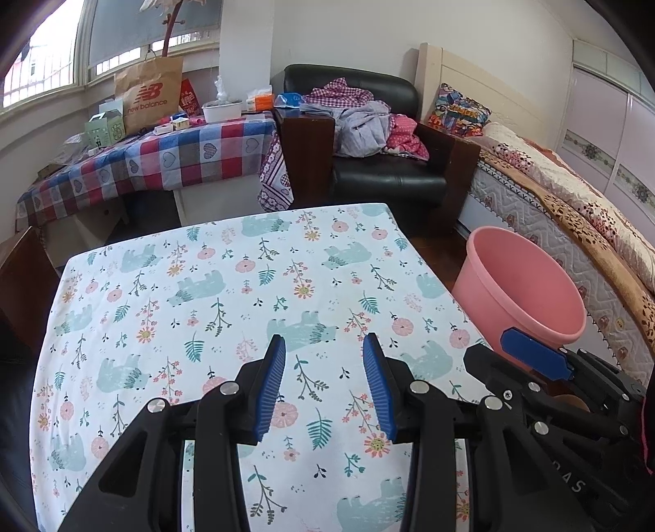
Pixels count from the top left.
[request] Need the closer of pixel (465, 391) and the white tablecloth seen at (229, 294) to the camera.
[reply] pixel (465, 391)
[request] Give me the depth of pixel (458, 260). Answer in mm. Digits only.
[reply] 1113
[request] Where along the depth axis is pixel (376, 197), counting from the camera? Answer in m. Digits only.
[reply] 0.928
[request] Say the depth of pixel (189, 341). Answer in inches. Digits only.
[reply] 7.8
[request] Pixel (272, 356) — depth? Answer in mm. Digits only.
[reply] 101
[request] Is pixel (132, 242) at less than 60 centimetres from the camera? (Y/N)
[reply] Y
